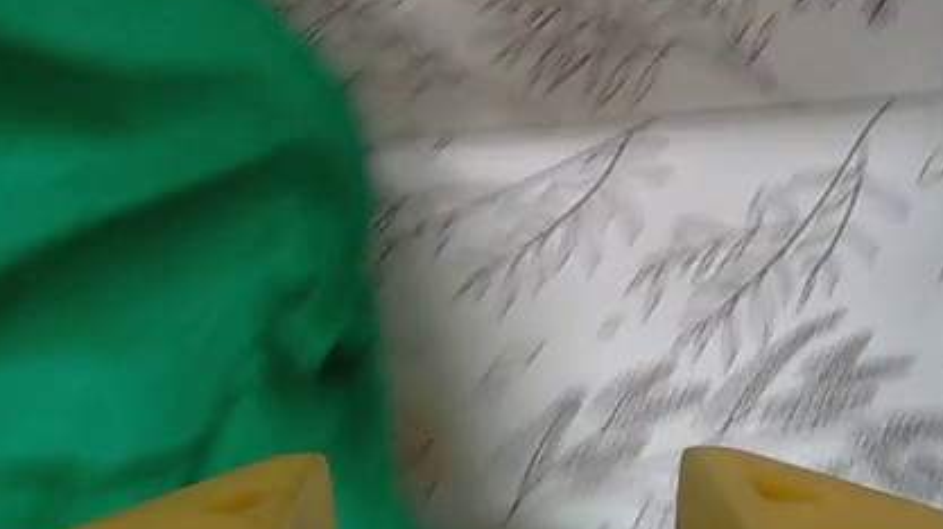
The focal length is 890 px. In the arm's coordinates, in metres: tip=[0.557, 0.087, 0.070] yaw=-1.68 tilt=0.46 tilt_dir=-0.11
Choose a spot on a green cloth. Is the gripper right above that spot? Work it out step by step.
Green cloth: pixel (68, 206)
Where the gripper would land: (502, 379)
Offset right in the picture ≈ -0.068 m
Offset up in the picture ≈ 0.030 m
Picture right, in the arm's axes = (cos(yaw), sin(yaw)) = (cos(-1.68), sin(-1.68)) = (-0.109, -0.994)
Picture up, in the arm's axes = (-sin(yaw), cos(yaw)) = (0.994, -0.109)
Move = offset right × picture right + offset up × picture up = -0.068 × (-0.109, -0.994) + 0.030 × (0.994, -0.109) = (0.037, 0.064) m
New position = tip + move = (0.557, 0.087) + (0.037, 0.064) = (0.594, 0.151) m
Distance to move = √(0.037² + 0.064²) = 0.074 m
Lined up (within 0.02 m)? 0.074 ≥ 0.02, so no
